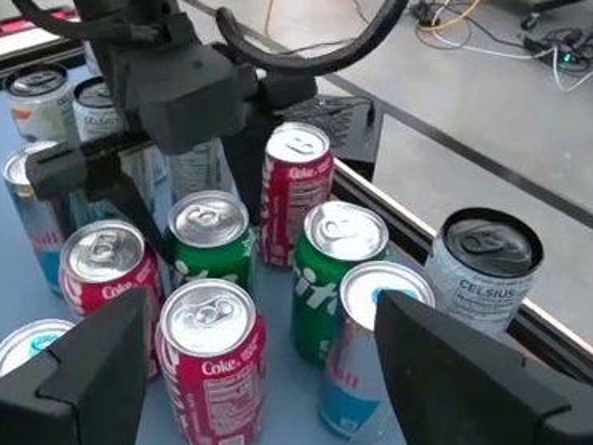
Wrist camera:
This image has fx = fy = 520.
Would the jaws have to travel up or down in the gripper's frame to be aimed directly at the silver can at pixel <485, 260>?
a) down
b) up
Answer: a
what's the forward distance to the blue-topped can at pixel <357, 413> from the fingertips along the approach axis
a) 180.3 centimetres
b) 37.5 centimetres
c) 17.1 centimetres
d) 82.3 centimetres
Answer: c
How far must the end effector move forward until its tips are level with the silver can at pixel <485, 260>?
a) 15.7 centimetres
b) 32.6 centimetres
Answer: a
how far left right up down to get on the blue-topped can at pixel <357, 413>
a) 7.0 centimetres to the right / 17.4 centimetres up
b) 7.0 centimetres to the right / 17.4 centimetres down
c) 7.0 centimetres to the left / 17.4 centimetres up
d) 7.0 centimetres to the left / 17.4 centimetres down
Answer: b
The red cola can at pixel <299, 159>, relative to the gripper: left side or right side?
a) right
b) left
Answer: a
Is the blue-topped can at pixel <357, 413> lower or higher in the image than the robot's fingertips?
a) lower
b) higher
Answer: a
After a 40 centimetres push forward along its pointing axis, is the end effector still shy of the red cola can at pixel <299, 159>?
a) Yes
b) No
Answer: b
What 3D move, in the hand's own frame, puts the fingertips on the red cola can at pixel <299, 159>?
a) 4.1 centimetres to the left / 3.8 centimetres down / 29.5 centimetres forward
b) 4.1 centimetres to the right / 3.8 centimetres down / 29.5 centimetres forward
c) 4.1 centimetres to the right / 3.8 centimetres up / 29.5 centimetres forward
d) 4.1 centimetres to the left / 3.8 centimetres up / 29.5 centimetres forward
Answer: b
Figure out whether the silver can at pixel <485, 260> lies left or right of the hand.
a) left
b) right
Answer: b
